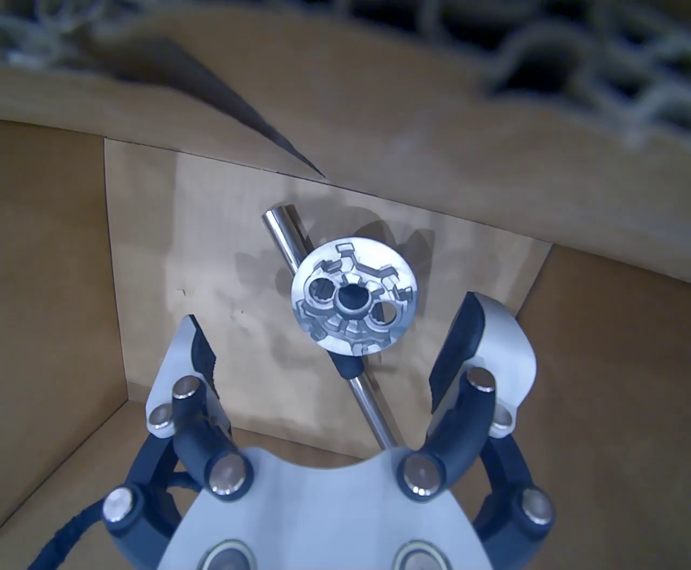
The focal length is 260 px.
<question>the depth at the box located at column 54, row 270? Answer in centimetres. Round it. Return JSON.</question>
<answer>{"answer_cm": 15}</answer>
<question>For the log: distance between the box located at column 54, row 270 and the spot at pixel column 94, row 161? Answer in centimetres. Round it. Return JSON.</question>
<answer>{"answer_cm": 7}</answer>
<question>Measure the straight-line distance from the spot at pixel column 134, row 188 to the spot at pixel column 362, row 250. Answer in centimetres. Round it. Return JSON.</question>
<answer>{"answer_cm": 16}</answer>
